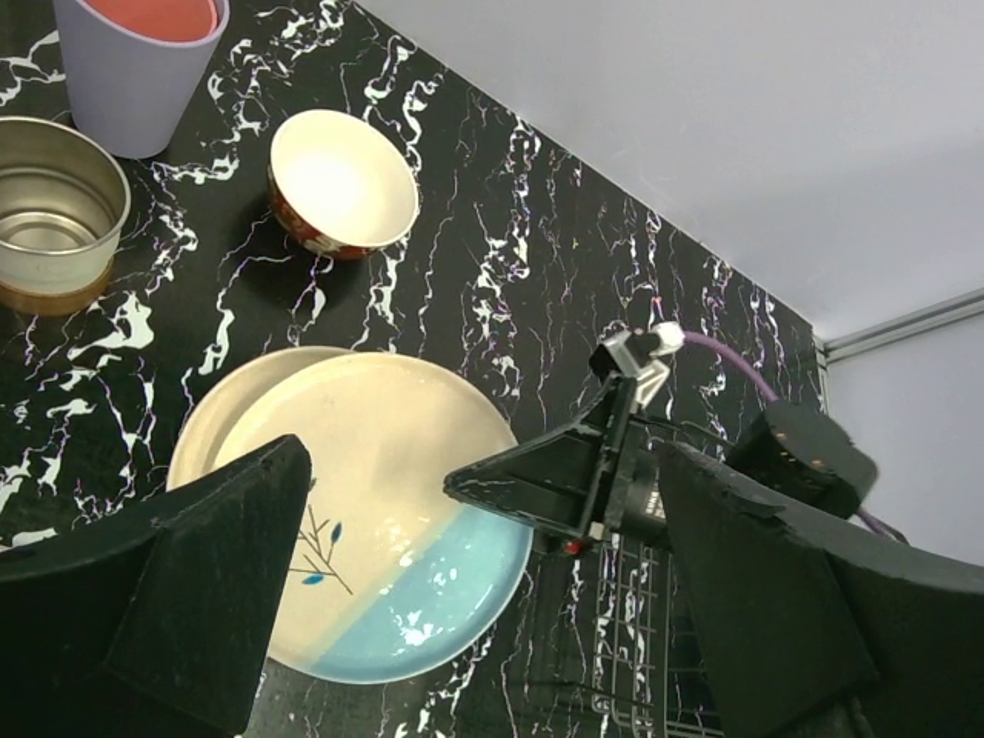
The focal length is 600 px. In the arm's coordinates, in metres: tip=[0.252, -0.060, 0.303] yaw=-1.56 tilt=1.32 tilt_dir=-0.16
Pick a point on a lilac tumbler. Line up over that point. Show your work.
Lilac tumbler: pixel (131, 83)
Going straight down, the gripper lands at: (223, 554)
Error right in the image ~ -0.115 m
Error up in the image ~ 0.253 m
Image right, in the arm's axes = (cos(yaw), sin(yaw)) = (cos(-1.56), sin(-1.56)) = (0.011, -1.000)
Image up, in the arm's axes = (-sin(yaw), cos(yaw)) = (1.000, 0.011)
Move = error right * image right + error up * image up = -0.115 * (0.011, -1.000) + 0.253 * (1.000, 0.011) = (0.252, 0.118) m
New position = tip + move = (0.252, -0.060) + (0.252, 0.118) = (0.504, 0.058) m
Distance to move = sqrt(0.252**2 + 0.118**2) = 0.278 m
Lined up already (within 0.02 m)? 0.278 >= 0.02, so no
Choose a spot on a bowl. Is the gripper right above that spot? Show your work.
Bowl: pixel (343, 185)
Going straight down, the gripper lands at: (223, 554)
Error right in the image ~ 0.034 m
Error up in the image ~ 0.287 m
Image right, in the arm's axes = (cos(yaw), sin(yaw)) = (cos(-1.56), sin(-1.56)) = (0.011, -1.000)
Image up, in the arm's axes = (-sin(yaw), cos(yaw)) = (1.000, 0.011)
Move = error right * image right + error up * image up = 0.034 * (0.011, -1.000) + 0.287 * (1.000, 0.011) = (0.287, -0.031) m
New position = tip + move = (0.252, -0.060) + (0.287, -0.031) = (0.539, -0.091) m
Distance to move = sqrt(0.287**2 + (-0.031)**2) = 0.289 m
Lined up (within 0.02 m)? 0.289 >= 0.02, so no
